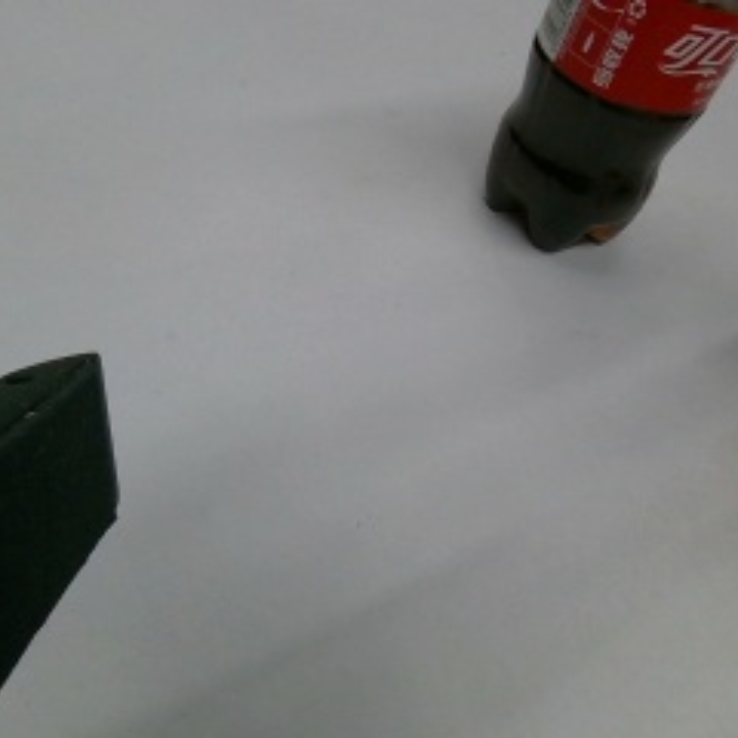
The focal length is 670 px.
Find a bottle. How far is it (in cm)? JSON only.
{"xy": [631, 56], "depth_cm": 19.5}
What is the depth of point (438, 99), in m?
0.31
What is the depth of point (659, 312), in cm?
25.3
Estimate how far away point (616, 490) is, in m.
0.20
